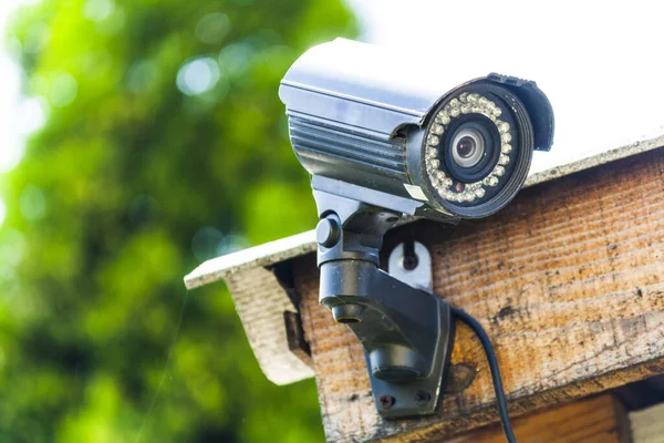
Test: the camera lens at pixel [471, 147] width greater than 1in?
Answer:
yep
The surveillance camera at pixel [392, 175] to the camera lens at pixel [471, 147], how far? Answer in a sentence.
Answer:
As the crow flies, the surveillance camera at pixel [392, 175] to the camera lens at pixel [471, 147] is 1.9in.
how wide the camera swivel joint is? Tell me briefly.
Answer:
The breadth of the camera swivel joint is about 2.3in.
